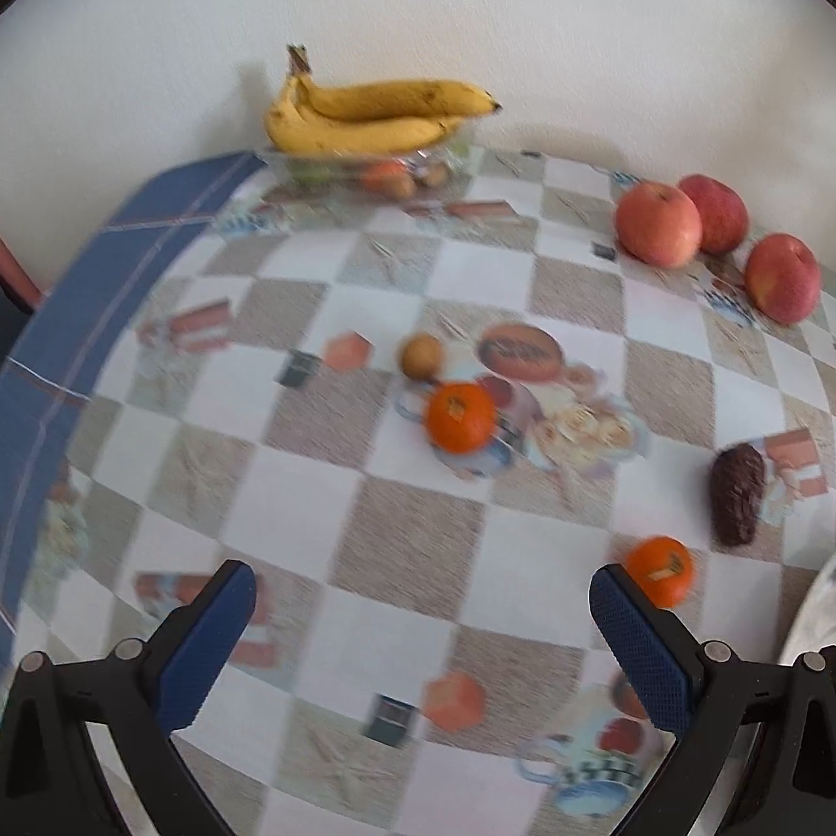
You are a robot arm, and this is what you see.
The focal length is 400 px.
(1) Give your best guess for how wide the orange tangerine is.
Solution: 38mm
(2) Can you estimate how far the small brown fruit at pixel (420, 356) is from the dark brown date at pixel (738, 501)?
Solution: 194mm
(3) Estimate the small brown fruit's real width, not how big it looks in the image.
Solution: 25mm
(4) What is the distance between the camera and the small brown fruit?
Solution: 213mm
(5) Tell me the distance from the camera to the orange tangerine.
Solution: 193mm
